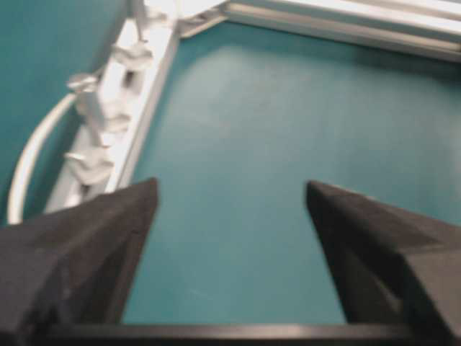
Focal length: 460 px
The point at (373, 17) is 1.3 inches above the table.
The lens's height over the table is 10.2 inches.
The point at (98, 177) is 1.3 inches above the table.
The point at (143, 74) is 1.2 inches above the table.
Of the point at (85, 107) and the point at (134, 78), the point at (85, 107) is higher.
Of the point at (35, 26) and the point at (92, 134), the point at (35, 26) is lower.
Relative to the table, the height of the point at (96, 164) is 1.3 inches.
